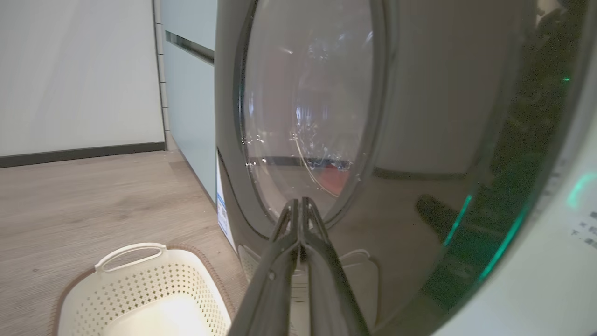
(1) Distance of point x=170, y=289 from the lens (inches)?
Solution: 19.1 in
(2) In terms of depth, which comes first from the camera: point x=172, y=303 or point x=158, y=150?
Solution: point x=172, y=303
(3) Is point x=119, y=33 or point x=135, y=262 the nearer one?
Solution: point x=135, y=262
